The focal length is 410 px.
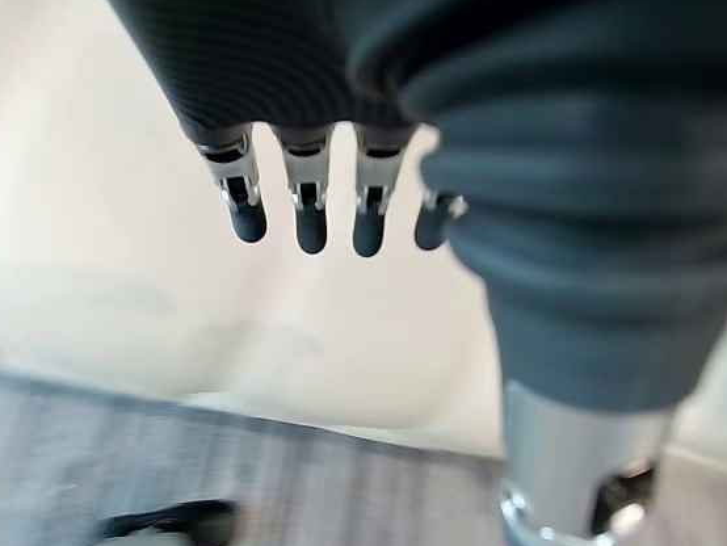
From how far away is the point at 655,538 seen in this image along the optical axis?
94.3 centimetres

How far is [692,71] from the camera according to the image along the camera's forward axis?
0.041m

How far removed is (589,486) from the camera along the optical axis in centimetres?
5.8

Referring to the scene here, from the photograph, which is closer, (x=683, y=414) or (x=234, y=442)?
(x=683, y=414)

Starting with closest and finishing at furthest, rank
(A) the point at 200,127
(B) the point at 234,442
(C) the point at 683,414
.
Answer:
(A) the point at 200,127 → (C) the point at 683,414 → (B) the point at 234,442

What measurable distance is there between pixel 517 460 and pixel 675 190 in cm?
4.5

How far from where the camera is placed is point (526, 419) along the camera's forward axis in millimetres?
60

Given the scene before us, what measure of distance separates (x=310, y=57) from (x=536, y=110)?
0.124 ft

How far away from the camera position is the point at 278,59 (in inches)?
2.75

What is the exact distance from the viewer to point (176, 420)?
1.757ft

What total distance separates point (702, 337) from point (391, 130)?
7.3 cm

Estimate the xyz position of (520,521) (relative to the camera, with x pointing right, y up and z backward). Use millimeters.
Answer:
(28, -44, -68)

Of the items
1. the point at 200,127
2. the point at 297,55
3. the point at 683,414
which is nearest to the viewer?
the point at 297,55

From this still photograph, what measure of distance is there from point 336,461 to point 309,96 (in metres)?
0.630

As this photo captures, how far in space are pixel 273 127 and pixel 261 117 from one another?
0.028 metres

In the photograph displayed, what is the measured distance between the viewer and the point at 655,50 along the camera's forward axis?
0.041m

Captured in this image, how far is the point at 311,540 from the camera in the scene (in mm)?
570

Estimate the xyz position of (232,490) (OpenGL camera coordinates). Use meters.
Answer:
(-0.178, -0.297, -0.541)

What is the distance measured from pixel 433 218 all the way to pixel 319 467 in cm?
57.2

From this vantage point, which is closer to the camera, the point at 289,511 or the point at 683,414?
the point at 683,414

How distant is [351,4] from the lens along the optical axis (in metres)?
0.055

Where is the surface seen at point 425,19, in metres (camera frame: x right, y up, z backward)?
(0.007, 0.029, -0.050)

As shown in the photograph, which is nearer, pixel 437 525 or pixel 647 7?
pixel 647 7
